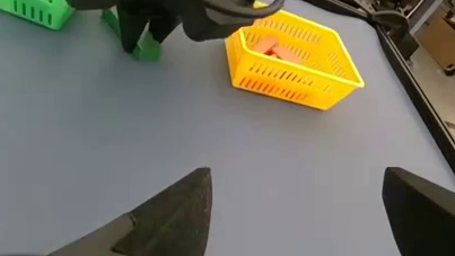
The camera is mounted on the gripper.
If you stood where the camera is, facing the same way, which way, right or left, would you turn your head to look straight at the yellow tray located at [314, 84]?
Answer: Right.
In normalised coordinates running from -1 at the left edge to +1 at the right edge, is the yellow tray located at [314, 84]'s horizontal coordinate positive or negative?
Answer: Positive.
